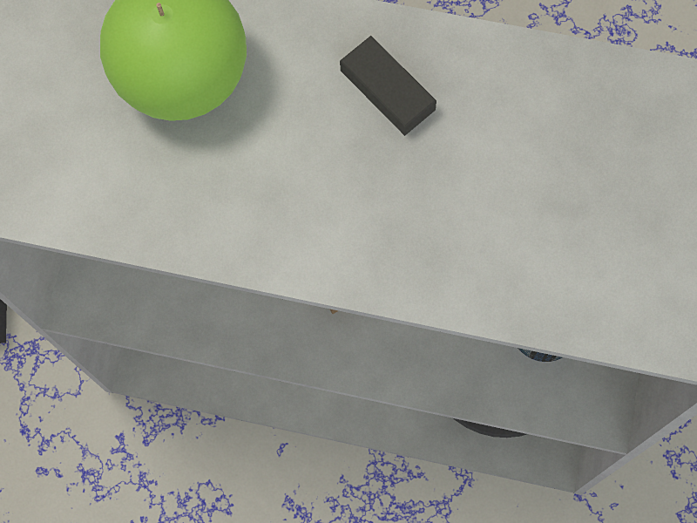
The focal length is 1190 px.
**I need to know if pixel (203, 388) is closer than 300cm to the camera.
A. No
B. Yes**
B. Yes

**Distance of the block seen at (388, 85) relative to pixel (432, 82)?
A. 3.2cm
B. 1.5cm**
A. 3.2cm

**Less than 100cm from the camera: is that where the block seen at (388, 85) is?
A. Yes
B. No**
A. Yes

